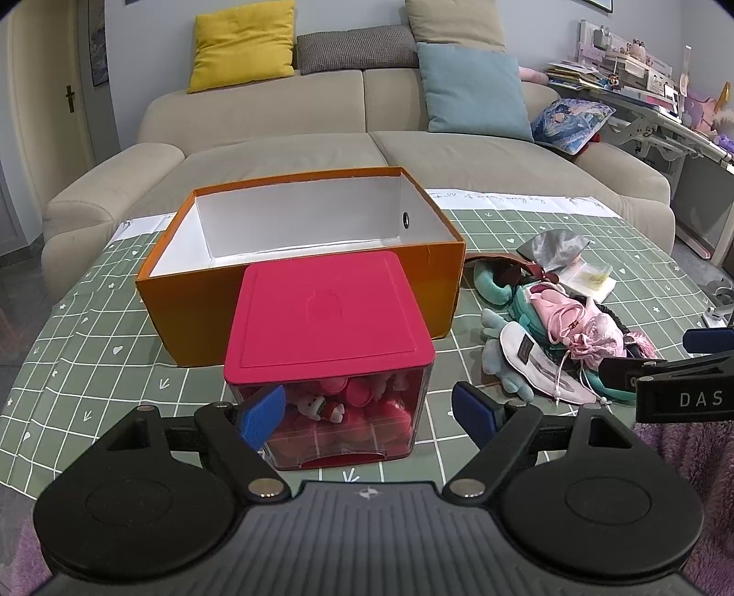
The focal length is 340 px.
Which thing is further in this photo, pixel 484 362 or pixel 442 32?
pixel 442 32

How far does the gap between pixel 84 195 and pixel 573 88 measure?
183.2 cm

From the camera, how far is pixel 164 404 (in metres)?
0.274

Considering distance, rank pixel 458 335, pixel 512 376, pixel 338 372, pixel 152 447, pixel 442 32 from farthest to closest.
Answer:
pixel 442 32
pixel 458 335
pixel 512 376
pixel 338 372
pixel 152 447

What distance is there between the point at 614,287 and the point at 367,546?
0.529m

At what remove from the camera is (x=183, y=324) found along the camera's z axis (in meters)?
0.275

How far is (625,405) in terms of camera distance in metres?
0.266

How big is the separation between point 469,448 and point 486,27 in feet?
5.155

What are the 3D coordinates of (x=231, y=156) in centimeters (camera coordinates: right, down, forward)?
(-42.1, -46.3, 93.1)

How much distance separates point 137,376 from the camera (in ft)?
0.972

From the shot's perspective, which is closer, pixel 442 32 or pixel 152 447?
pixel 152 447

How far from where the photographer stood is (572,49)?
3.677 ft

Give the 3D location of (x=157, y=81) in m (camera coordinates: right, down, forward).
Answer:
(-0.936, -1.001, 1.068)

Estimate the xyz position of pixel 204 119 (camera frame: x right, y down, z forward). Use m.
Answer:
(-0.623, -0.709, 1.063)

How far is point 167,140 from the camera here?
1.066 metres

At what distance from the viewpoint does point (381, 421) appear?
0.704 ft

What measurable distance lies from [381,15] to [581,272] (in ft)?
4.434

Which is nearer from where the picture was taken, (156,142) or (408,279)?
(408,279)

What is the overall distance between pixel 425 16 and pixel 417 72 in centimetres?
28.5

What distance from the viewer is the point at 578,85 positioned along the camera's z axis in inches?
41.15

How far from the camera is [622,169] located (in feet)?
2.738

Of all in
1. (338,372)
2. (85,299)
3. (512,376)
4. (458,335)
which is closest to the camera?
(338,372)

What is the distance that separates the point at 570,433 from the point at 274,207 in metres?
0.425
